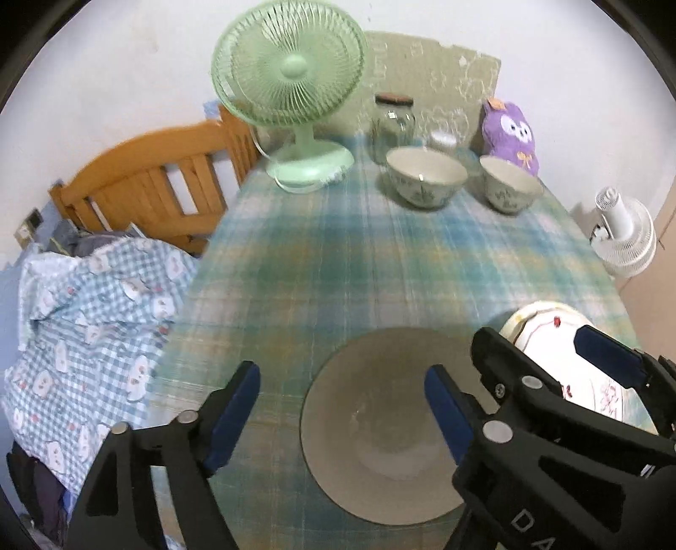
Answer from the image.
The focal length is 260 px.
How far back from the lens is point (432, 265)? 30.0 cm.
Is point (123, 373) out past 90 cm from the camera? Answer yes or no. No.
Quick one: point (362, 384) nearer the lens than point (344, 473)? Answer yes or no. No.
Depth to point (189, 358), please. 23.0 cm.
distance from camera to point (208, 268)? 30.2 cm.
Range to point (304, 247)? 32.0 cm.
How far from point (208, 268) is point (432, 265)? 28.1 cm.
